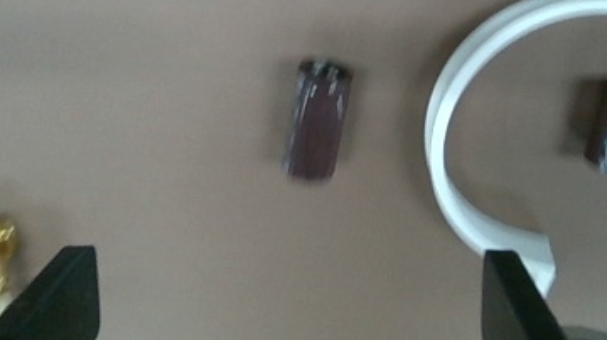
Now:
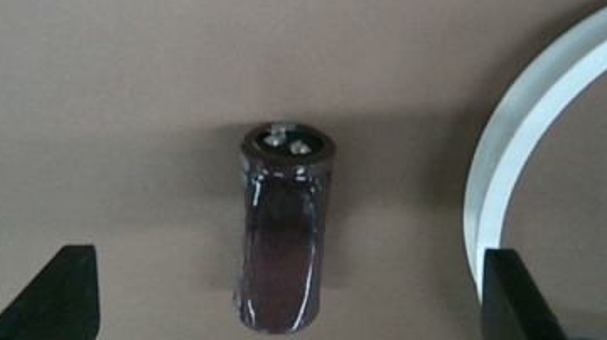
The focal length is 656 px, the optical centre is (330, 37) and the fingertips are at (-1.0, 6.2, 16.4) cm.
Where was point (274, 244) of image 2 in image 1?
[311, 133]
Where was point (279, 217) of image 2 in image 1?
[316, 116]
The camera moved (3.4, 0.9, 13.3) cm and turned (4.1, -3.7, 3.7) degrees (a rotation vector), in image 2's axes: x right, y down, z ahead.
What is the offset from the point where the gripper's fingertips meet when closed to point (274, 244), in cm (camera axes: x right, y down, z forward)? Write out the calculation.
Same point in image 1: (311, 133)
Lens distortion: small
Without the rotation = (311, 133) rotated by (-4.1, 3.7, -3.7) degrees = (361, 181)
Shift in x = 361 − 274 = 87 px
Pixels from centre = 361 − 330 = 31 px
Depth = (focal length × move right − pixels from centre × move ahead) / shift = (656 × 3.4 − 31 × 13.3) / 87 = (2230.4 − 412.3) / 87 = 1818.1 / 87 = 20.9 cm
Right of the camera = (x − centre x) × depth / focal length = (274 − 330) × 20.9 / 656 = -1.8 cm
Down from the camera = (y − centre y) × depth / focal length = (244 − 37) × 20.9 / 656 = 6.6 cm
From the fingertips = (right, down, depth) − fingertips = (-1.8, 6.6, 20.9) − (-1.0, 6.2, 16.4) = (-0.8, 0.4, 4.5) cm
If I closed now, would that point be between the fingertips? no
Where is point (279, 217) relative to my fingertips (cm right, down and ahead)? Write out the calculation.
Same point in image 1: (316, 116)
Lens distortion: small
Without the rotation = (316, 116) rotated by (-4.1, 3.7, -3.7) degrees = (365, 164)
Shift in x = 365 − 279 = 86 px
Pixels from centre = 365 − 330 = 35 px
Depth = (focal length × move right − pixels from centre × move ahead) / shift = (656 × 3.4 − 35 × 13.3) / 86 = (2230.4 − 465.5) / 86 = 1764.9 / 86 = 20.5 cm
Right of the camera = (x − centre x) × depth / focal length = (279 − 330) × 20.5 / 656 = -1.6 cm
Down from the camera = (y − centre y) × depth / focal length = (217 − 37) × 20.5 / 656 = 5.6 cm
From the fingertips = (right, down, depth) − fingertips = (-1.6, 5.6, 20.5) − (-1.0, 6.2, 16.4) = (-0.6, -0.6, 4.1) cm
If I closed now, would that point be between the fingertips? no
